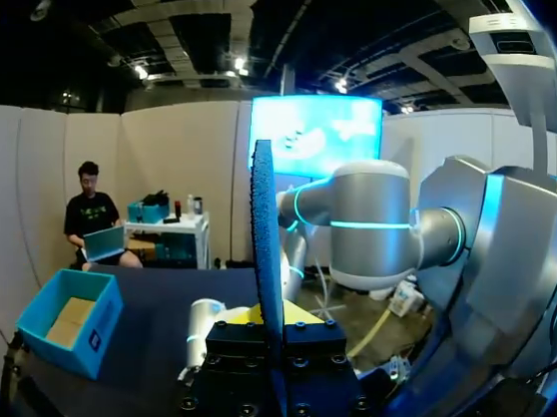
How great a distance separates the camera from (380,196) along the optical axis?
0.799 ft

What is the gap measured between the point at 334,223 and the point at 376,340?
5.707 feet

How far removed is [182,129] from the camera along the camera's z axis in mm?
2050

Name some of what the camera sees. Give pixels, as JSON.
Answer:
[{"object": "insole", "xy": [266, 265]}]

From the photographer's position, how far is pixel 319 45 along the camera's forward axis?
3583 mm

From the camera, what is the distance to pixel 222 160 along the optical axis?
214.2 centimetres

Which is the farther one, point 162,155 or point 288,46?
point 288,46

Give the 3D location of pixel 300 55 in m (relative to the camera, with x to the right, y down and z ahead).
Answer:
(0.540, -3.685, 4.072)

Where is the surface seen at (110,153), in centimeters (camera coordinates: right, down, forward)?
(-211.0, -73.8, 197.3)

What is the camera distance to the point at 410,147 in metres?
2.408

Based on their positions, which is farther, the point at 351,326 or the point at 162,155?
the point at 162,155

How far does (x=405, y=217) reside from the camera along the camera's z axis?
25.2 cm

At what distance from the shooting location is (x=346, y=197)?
0.267 m

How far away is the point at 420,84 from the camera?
3.929 metres

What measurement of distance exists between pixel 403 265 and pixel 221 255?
2.303m

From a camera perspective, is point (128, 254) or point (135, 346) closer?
point (135, 346)

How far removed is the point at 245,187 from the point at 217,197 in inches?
12.83

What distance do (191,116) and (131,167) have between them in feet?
3.225
